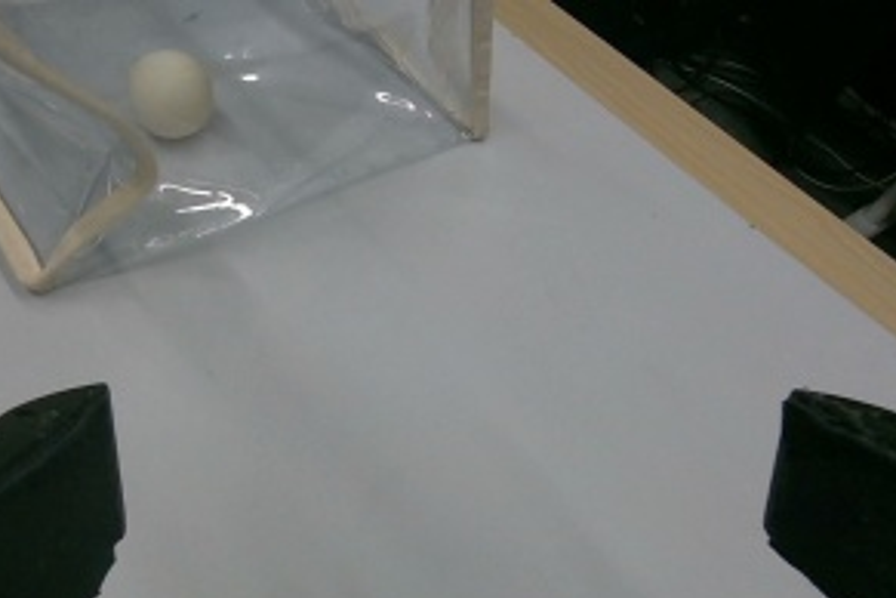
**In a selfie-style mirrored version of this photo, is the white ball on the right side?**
yes

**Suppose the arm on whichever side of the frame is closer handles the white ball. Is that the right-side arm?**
no

